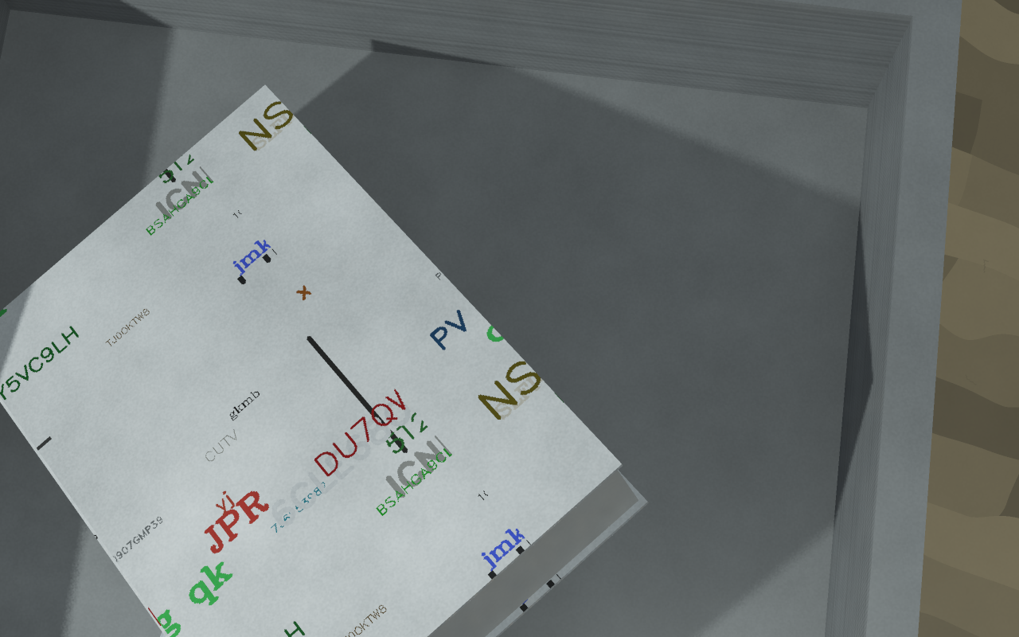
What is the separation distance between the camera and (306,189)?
0.558 meters

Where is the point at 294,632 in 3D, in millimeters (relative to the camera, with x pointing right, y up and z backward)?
(-54, -79, -497)

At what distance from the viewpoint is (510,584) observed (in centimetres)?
49.9

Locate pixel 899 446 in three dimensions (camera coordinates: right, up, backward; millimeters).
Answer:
(103, -34, -517)

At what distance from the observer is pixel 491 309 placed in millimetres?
601

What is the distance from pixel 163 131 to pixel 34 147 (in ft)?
0.133

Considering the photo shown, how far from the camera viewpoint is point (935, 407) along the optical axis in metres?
0.596

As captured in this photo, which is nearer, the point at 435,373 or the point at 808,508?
the point at 435,373

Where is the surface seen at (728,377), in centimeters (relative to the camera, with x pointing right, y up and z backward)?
(6.6, -1.8, -59.5)

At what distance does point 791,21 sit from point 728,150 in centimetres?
6.3

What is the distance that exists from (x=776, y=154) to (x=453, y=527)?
18.4 centimetres

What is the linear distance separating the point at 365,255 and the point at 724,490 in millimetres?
133

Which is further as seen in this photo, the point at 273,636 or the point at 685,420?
the point at 685,420

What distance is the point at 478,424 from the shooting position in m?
0.507

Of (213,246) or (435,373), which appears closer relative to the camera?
(435,373)

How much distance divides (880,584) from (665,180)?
159 mm

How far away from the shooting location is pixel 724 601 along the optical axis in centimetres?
57.8

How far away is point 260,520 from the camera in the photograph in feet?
1.688

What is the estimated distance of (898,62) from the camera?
56.5cm

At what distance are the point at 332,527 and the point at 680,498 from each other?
12.5 cm

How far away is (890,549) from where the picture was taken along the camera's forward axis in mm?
510
